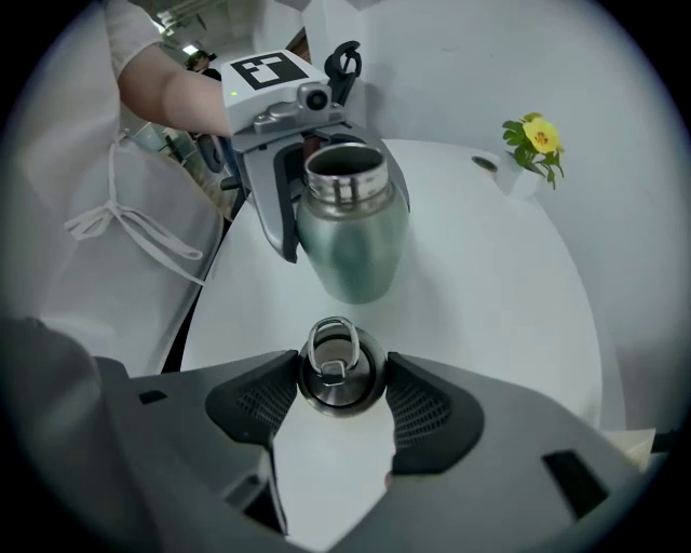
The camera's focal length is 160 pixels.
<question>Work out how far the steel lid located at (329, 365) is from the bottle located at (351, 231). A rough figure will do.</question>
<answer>3 inches</answer>
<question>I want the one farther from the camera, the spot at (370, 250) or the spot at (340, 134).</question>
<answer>The spot at (340, 134)</answer>
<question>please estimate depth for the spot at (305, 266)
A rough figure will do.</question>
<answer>7 inches</answer>
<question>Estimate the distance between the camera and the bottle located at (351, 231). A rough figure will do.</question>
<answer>3 inches</answer>
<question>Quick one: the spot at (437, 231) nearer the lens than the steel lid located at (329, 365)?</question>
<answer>Nope</answer>
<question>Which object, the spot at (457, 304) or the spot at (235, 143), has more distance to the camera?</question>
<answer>The spot at (457, 304)</answer>
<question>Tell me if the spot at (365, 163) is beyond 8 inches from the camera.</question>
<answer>Nope</answer>
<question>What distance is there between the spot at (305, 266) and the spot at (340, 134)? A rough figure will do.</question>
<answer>5 inches</answer>
